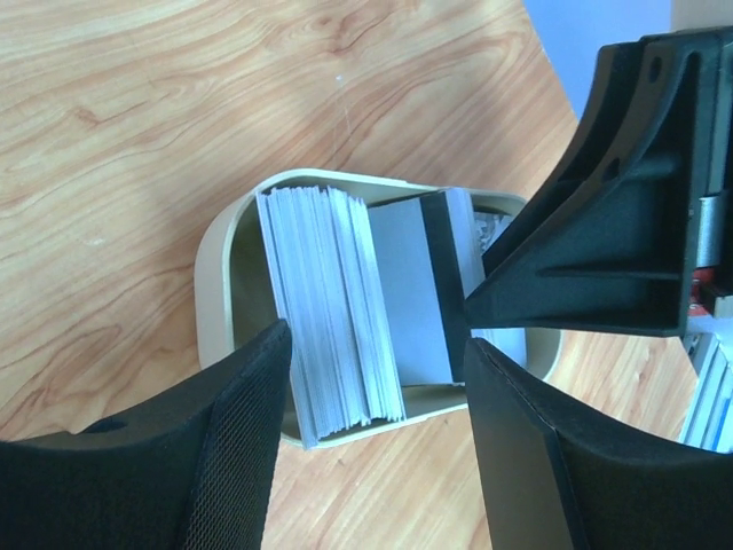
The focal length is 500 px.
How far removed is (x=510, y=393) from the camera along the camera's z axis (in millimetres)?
96

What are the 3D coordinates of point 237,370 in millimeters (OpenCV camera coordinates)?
(-27, 20, 106)

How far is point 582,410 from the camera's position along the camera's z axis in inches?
3.41

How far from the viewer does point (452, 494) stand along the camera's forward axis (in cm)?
26.7

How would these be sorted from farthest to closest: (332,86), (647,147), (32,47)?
(332,86), (32,47), (647,147)

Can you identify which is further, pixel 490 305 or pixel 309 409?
pixel 490 305

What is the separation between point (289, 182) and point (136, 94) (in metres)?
0.072

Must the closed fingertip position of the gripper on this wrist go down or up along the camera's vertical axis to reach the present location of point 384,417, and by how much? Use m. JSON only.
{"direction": "down", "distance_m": 0.033}

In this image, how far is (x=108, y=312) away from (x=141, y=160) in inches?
2.31

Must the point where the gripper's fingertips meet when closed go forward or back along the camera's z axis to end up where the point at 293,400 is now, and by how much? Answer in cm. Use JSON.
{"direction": "forward", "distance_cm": 2.6}

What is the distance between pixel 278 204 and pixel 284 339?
5.1cm

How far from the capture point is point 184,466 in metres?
0.069

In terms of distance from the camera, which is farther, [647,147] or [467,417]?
[467,417]

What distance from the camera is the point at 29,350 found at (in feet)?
0.541

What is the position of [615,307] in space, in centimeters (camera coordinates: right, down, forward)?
(9.6, 1.3, 18.6)

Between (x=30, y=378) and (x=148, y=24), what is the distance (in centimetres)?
13.9

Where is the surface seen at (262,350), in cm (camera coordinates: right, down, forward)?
(-2.5, 1.8, 12.0)

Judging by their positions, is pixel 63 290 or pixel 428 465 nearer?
pixel 63 290

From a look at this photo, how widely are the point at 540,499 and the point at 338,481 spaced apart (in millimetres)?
166

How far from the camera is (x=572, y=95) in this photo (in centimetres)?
37.8

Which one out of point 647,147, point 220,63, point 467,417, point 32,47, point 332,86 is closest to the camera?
point 647,147

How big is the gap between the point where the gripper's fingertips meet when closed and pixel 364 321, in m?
0.029

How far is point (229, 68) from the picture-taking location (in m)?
0.216

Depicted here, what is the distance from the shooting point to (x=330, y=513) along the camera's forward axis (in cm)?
22.3

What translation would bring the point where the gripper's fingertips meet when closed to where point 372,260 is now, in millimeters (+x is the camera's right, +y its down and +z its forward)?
(-2, -25, 35)

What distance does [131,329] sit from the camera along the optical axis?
184 millimetres

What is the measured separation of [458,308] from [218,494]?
129mm
